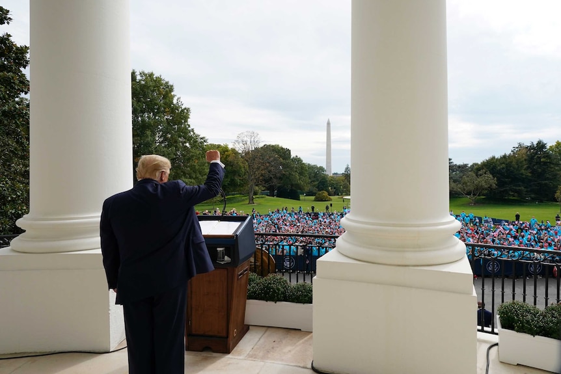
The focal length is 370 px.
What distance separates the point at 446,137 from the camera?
4727 millimetres

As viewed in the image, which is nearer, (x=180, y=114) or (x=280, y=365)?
(x=280, y=365)

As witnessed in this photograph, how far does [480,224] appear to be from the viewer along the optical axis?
26.8 meters

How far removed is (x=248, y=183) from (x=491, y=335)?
25.6 metres

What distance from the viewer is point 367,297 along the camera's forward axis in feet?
14.9

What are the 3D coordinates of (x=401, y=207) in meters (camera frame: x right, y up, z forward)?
(1.49, -0.26, 4.52)

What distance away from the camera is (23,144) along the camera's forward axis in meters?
19.1

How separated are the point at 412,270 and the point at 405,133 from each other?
166 cm

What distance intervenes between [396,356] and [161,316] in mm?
2812

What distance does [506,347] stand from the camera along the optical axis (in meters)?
5.09

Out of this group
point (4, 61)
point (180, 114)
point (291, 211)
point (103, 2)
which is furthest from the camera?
point (180, 114)

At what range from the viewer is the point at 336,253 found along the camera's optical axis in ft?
16.5

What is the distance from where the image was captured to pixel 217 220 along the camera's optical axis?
5.93 m

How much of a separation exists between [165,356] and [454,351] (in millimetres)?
3190

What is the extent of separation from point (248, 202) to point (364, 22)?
1181 inches

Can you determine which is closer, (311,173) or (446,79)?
(446,79)

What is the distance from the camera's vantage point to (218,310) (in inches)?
211

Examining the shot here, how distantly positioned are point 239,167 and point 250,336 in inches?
974

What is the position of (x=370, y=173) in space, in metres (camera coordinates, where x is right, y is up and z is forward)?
(1.15, 0.17, 4.68)

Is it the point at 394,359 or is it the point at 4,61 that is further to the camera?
the point at 4,61

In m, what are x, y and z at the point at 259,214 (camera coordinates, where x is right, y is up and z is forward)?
(-1.76, -2.34, 31.38)

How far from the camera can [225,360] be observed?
203 inches

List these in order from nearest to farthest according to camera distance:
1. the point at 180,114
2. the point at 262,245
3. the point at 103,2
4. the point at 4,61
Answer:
the point at 103,2 < the point at 262,245 < the point at 4,61 < the point at 180,114
